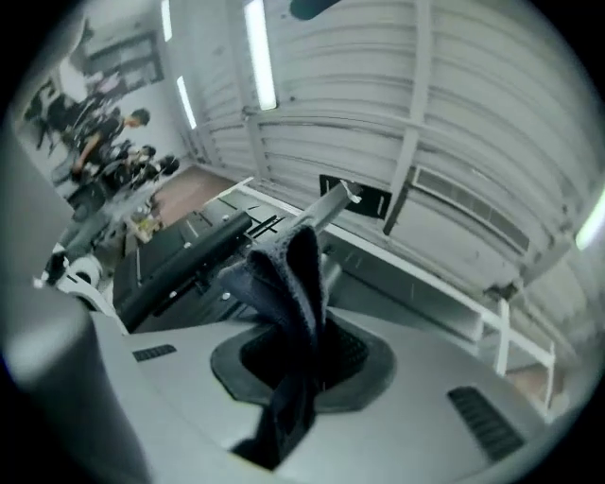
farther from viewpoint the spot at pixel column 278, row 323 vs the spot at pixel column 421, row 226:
The spot at pixel column 421, row 226
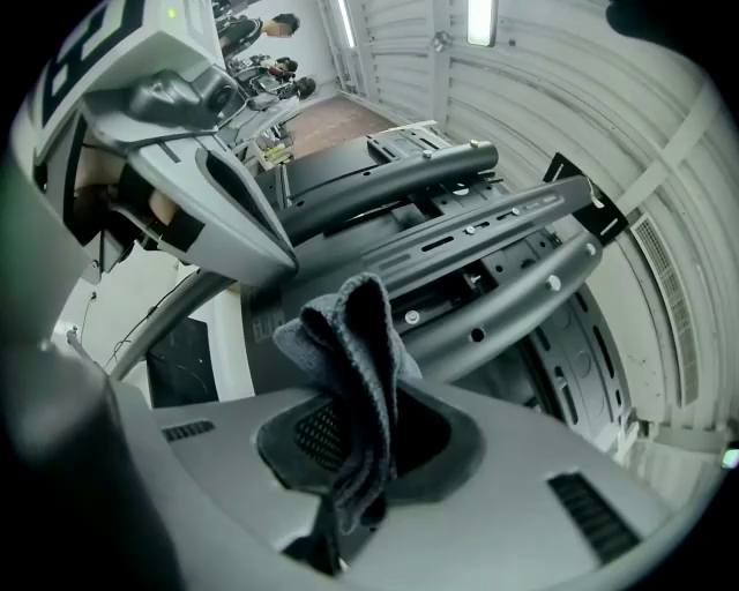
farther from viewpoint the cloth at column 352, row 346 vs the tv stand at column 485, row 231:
The tv stand
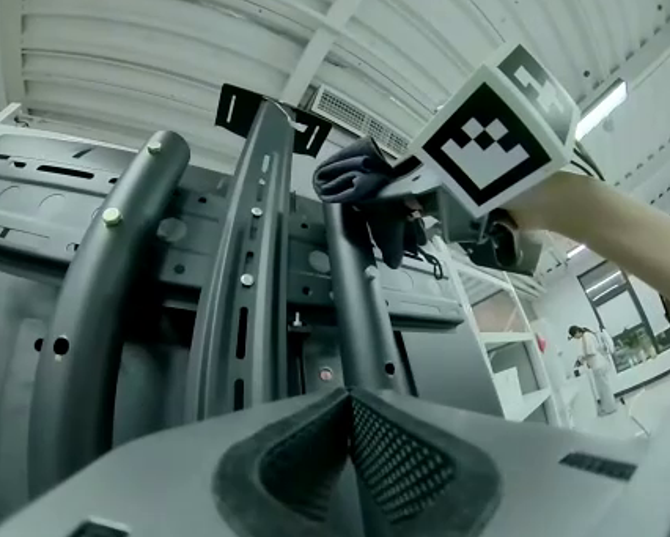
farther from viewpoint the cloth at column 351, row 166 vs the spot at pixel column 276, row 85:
The spot at pixel column 276, row 85
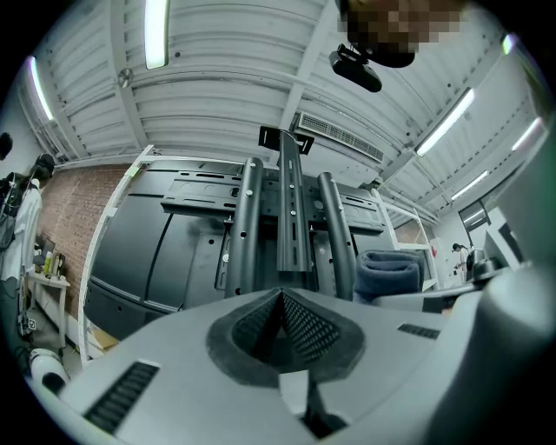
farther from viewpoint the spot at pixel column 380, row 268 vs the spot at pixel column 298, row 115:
The spot at pixel column 298, row 115
